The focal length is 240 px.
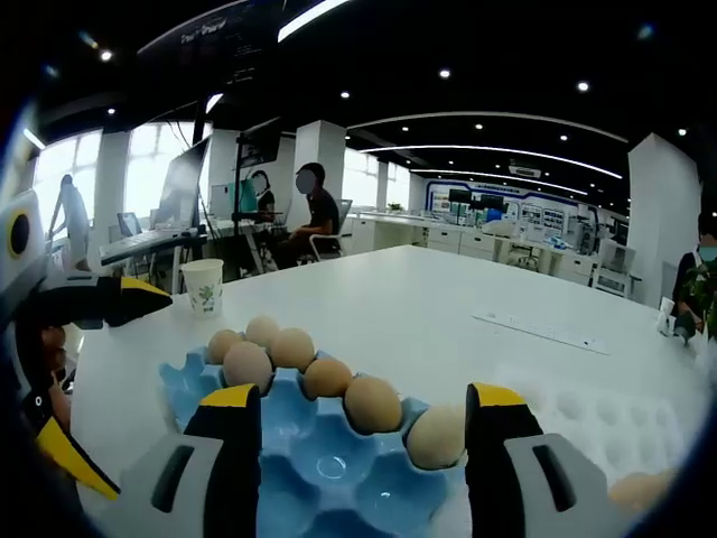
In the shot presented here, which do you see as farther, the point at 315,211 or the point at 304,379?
the point at 315,211

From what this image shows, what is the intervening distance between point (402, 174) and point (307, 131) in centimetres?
323.4

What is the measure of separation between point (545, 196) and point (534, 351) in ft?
23.856

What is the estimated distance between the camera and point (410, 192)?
6419 mm

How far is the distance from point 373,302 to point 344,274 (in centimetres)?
17.8

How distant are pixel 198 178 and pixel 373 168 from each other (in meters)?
6.391

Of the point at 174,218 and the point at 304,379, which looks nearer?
the point at 304,379

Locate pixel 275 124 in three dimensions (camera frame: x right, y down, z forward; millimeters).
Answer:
(-608, -1066, 1314)

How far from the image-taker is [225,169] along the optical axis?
3756mm

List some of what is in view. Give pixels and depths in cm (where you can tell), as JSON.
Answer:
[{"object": "blue egg tray", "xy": [304, 448], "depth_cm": 11.5}, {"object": "white tray", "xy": [627, 420]}]

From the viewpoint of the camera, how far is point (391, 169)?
6.100 metres

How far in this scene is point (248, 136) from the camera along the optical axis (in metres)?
1.411

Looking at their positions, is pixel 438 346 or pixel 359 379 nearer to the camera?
pixel 359 379

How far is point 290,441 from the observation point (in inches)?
4.38

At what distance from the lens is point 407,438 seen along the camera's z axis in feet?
0.421

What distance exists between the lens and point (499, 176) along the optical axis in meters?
5.511

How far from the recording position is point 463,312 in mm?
405

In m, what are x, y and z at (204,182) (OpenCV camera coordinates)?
(-2.981, -1.812, 3.470)
